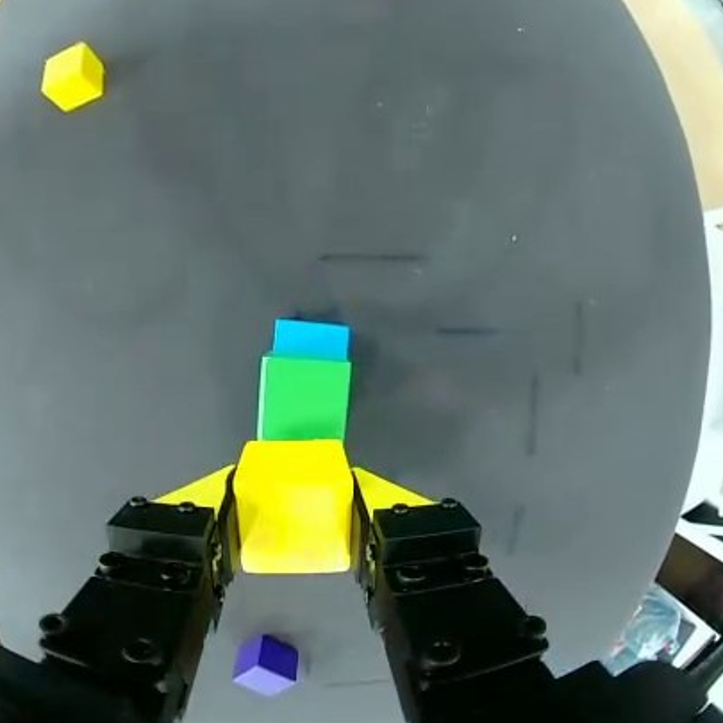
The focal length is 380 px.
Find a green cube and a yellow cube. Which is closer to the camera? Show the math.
Green cube: pixel (302, 406), depth ~ 12.5 cm
Yellow cube: pixel (72, 72), depth ~ 14.9 cm
Comparison: 12.5 < 14.9
Answer: green cube
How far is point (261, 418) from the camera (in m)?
0.126
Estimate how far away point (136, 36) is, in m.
0.174
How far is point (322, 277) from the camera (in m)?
0.179
